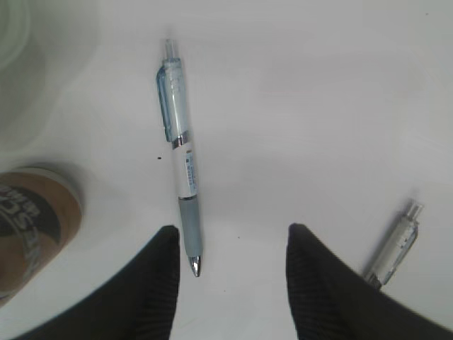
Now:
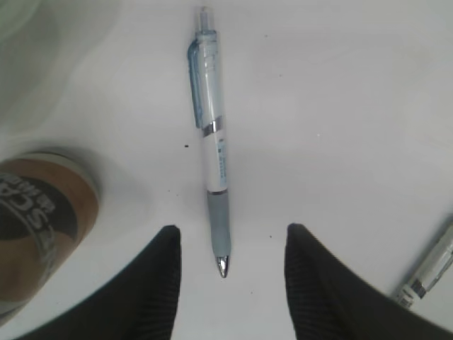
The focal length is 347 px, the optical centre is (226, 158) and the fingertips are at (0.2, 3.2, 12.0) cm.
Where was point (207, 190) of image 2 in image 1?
[178, 196]
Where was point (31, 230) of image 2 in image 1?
[17, 230]
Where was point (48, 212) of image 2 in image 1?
[33, 216]
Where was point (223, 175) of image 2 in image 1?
[192, 182]
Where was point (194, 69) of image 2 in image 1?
[162, 91]
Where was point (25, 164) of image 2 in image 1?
[16, 177]
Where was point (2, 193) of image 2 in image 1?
out of view
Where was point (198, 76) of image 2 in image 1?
[166, 96]
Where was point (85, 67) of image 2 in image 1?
[71, 90]
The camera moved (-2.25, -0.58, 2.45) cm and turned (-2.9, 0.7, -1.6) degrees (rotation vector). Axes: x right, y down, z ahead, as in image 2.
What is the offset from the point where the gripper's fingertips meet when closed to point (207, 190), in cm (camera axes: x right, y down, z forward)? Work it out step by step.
Match in image 1: (178, 196)
Lens distortion: small
Without the rotation = (178, 196) rotated by (2.9, -0.7, 1.6) degrees = (173, 177)
Disparity in x = 173 − 207 = -34 px
Pixels from centre = 173 − 226 = -53 px
Depth = (focal length × move right − pixels from centre × move ahead) ÷ disparity = (347 × (-2.25) − (-53) × 2.45) ÷ (-34) = (-780.75 − (-129.85)) ÷ (-34) = -650.9 ÷ (-34) = 19.1 cm
Right of the camera = (x − centre x) × depth ÷ focal length = (207 − 226) × 19.1 ÷ 347 = -1.0 cm
Down from the camera = (y − centre y) × depth ÷ focal length = (190 − 158) × 19.1 ÷ 347 = 1.8 cm
From the fingertips = (right, down, depth) − fingertips = (-1.0, 1.8, 19.1) − (0.2, 3.2, 12.0) = (-1.2, -1.4, 7.1) cm
Would closing now pinch that exact spot? no
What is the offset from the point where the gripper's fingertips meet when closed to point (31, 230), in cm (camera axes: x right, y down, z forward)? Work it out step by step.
Match in image 1: (17, 230)
Lens distortion: small
Without the rotation = (17, 230) rotated by (2.9, -0.7, 1.6) degrees = (11, 206)
Disparity in y = 206 − 230 = -24 px
Pixels from centre = 206 − 158 = 48 px
Depth = (focal length × move down − pixels from centre × move ahead) ÷ disparity = (347 × (-0.58) − 48 × 2.45) ÷ (-24) = (-201.26 − 117.6) ÷ (-24) = -318.86 ÷ (-24) = 13.3 cm
Right of the camera = (x − centre x) × depth ÷ focal length = (31 − 226) × 13.3 ÷ 347 = -7.5 cm
Down from the camera = (y − centre y) × depth ÷ focal length = (230 − 158) × 13.3 ÷ 347 = 2.8 cm
From the fingertips = (right, down, depth) − fingertips = (-7.5, 2.8, 13.3) − (0.2, 3.2, 12.0) = (-7.7, -0.4, 1.3) cm
Would closing now pinch that exact spot? no
